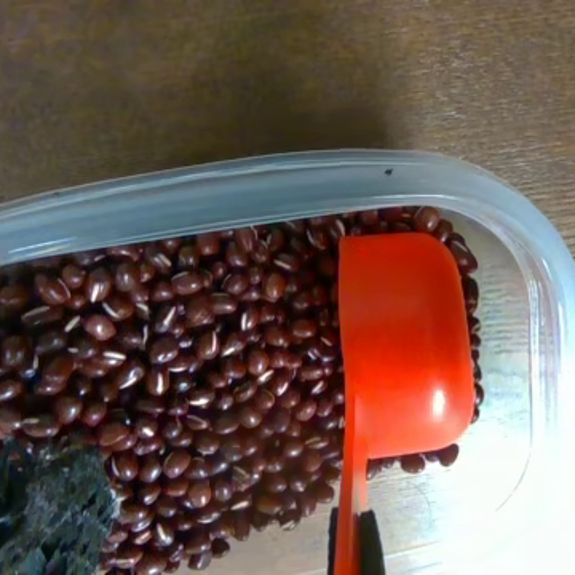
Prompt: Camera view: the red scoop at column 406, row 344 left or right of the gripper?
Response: Right

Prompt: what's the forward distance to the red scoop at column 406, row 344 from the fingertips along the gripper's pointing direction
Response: 3.6 cm

